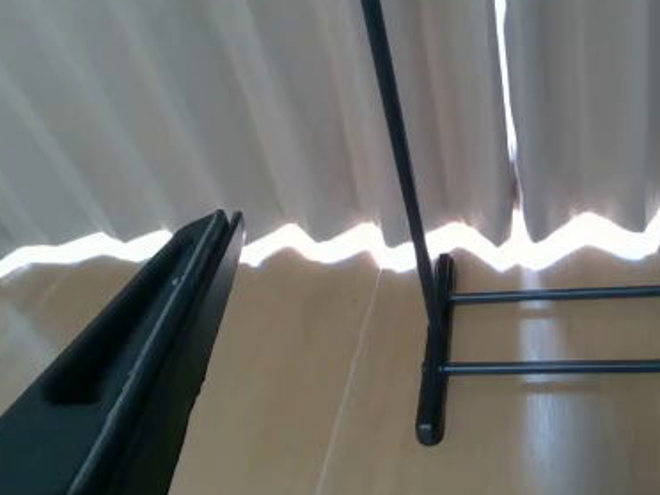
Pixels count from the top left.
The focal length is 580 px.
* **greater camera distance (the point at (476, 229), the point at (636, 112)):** the point at (476, 229)
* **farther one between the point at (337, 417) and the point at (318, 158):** the point at (318, 158)
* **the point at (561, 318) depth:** 100.1 cm
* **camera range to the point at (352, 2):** 93.2 cm
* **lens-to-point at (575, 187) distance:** 107.0 cm
